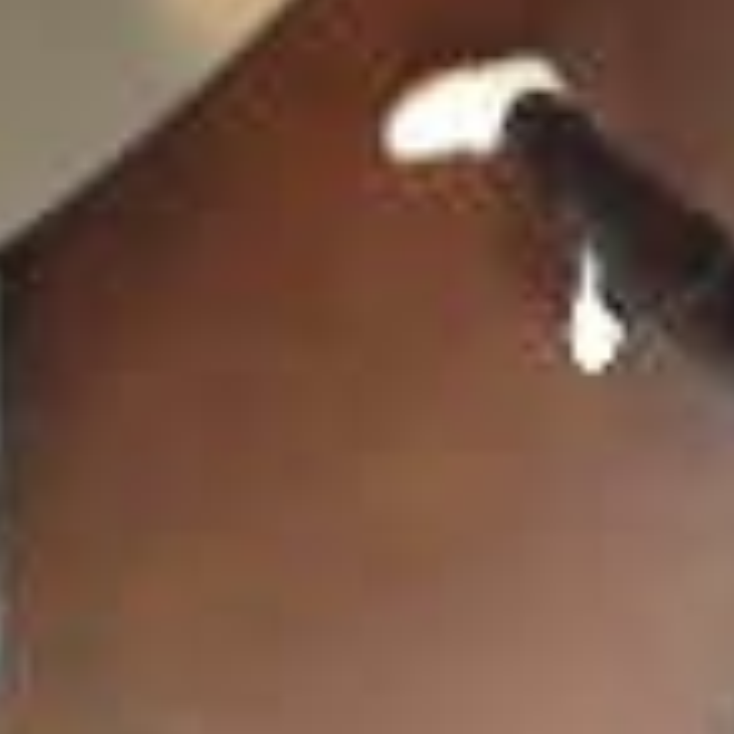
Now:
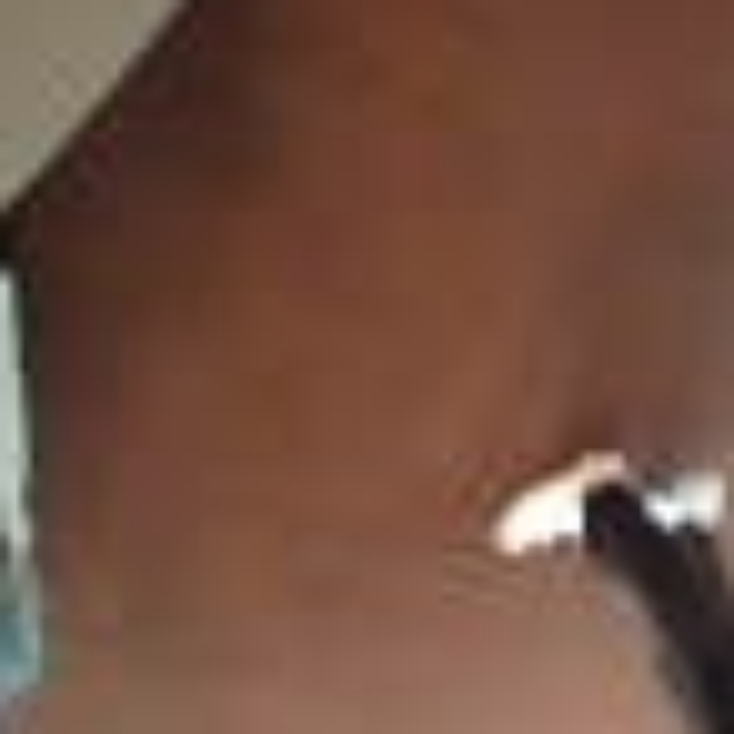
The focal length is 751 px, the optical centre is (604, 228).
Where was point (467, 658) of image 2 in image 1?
[410, 692]
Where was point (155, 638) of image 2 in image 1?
[102, 653]
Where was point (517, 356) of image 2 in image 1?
[478, 390]
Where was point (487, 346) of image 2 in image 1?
[450, 379]
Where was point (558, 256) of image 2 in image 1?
[523, 294]
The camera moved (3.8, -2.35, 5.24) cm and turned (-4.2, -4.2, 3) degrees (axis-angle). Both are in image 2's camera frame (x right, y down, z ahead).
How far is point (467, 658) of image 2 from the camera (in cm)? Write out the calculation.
Match in image 1: (410, 692)
Lens distortion: too large to triangulate
Depth by eye ≈ 151.9 cm
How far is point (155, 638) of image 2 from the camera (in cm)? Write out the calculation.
Match in image 1: (102, 653)
Lens distortion: too large to triangulate
Depth by eye ≈ 109.4 cm
